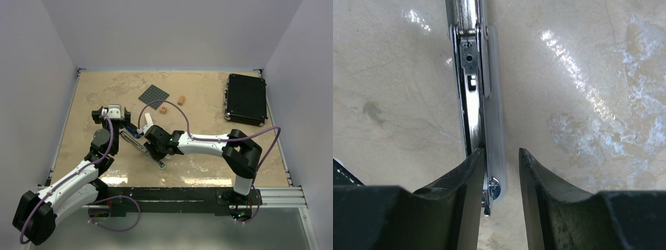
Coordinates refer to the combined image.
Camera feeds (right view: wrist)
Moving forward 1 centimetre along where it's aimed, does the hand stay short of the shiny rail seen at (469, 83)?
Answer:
Yes
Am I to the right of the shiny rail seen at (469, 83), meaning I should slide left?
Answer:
Yes
